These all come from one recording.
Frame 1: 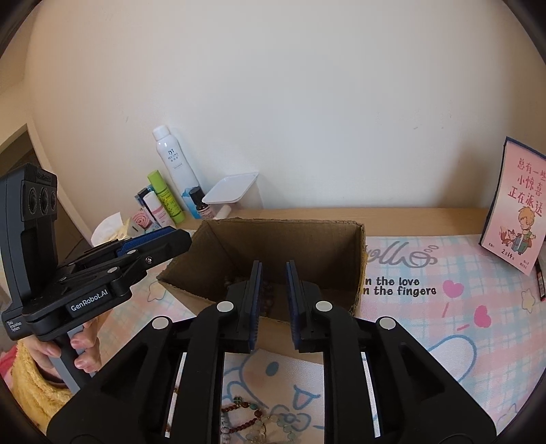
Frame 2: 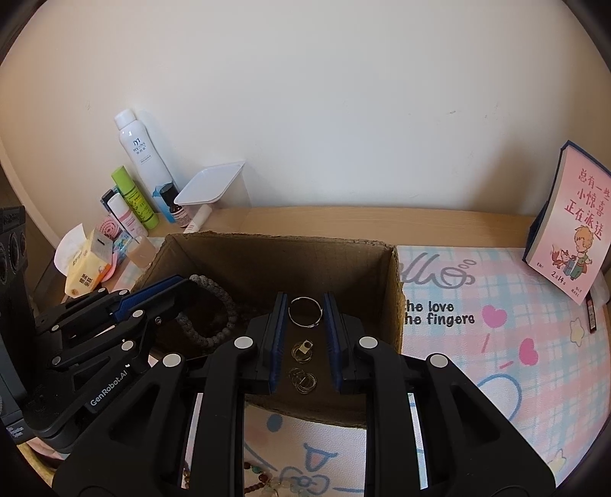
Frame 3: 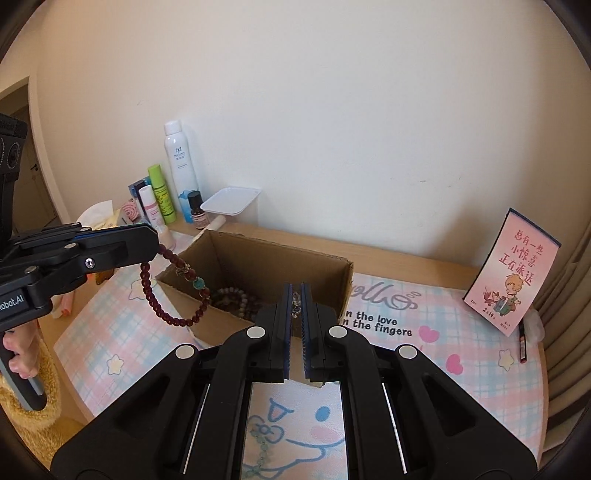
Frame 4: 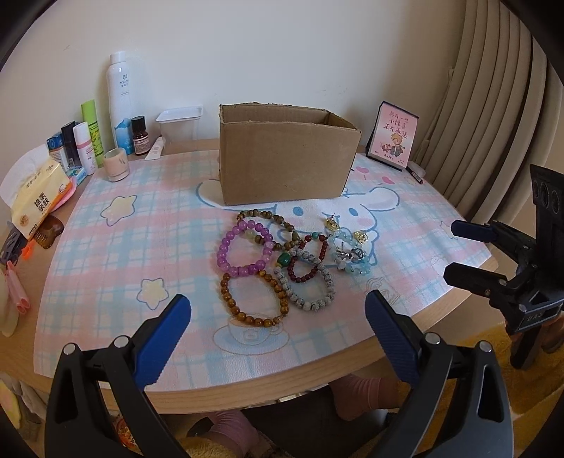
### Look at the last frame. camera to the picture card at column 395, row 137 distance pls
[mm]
424 millimetres

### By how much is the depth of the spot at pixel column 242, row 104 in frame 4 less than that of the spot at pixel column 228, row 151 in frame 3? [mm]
133 millimetres

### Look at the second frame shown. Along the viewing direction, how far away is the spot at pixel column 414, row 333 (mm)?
183 millimetres

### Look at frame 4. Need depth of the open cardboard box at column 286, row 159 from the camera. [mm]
246 millimetres

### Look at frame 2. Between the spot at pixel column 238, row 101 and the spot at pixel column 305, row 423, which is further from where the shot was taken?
the spot at pixel column 238, row 101

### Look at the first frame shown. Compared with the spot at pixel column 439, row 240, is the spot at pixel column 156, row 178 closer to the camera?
no

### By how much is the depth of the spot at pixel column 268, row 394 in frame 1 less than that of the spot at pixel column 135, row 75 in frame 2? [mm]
67 millimetres

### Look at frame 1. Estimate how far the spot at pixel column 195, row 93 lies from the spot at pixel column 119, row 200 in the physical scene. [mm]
614 millimetres

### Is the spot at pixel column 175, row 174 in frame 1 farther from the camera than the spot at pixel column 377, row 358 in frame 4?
yes

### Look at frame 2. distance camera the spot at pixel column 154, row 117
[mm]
278 millimetres

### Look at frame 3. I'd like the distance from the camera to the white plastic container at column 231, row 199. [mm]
398 millimetres

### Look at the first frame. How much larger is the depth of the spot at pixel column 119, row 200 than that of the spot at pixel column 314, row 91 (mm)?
416 millimetres

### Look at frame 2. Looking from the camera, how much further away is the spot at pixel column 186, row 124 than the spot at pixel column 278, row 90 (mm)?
50 millimetres

